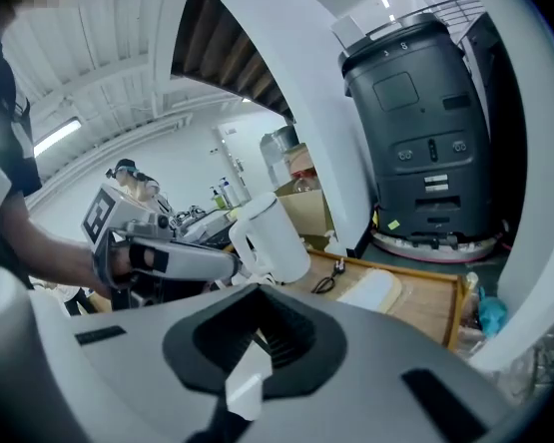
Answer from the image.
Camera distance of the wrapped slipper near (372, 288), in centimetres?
30.0

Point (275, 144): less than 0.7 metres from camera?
no

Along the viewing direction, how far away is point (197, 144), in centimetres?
265.3

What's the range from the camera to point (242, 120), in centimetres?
314.0

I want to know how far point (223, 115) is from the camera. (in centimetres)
287.5

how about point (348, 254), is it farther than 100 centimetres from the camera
no

